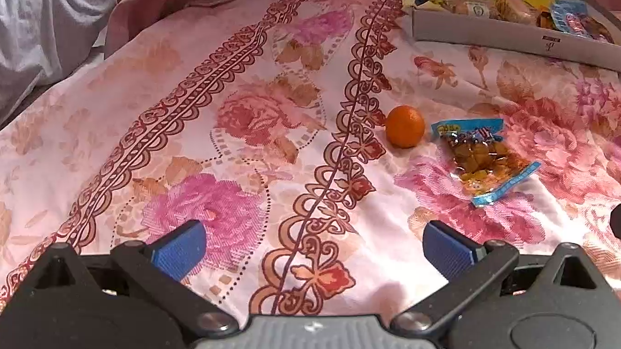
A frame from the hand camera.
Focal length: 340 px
Question: To pick up the small orange fruit, how wide is it across? Answer in metres. Digits only.
Answer: 0.034

Question: Based on this photo, what's the distance between the pink floral sheet seen at (x=242, y=113) and the small orange fruit seen at (x=404, y=121)? Answer in metres. Digits only.
Answer: 0.149

